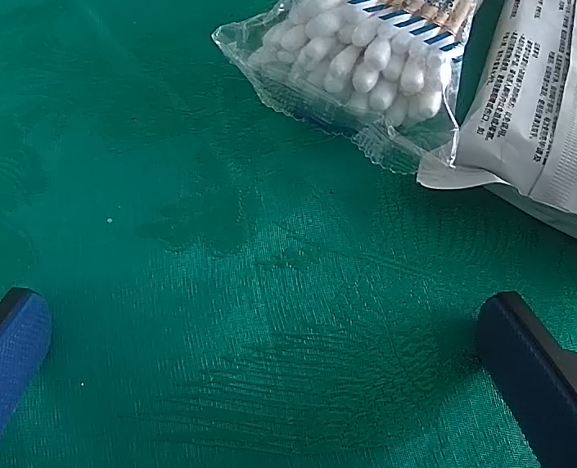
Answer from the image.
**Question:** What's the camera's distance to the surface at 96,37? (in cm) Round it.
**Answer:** ~16 cm.

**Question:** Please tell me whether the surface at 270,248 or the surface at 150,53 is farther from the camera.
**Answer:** The surface at 150,53.

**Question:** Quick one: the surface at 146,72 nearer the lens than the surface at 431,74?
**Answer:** Nope.

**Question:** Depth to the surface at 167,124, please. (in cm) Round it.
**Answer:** ~15 cm.

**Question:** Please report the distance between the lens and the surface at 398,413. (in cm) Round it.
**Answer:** ~11 cm.

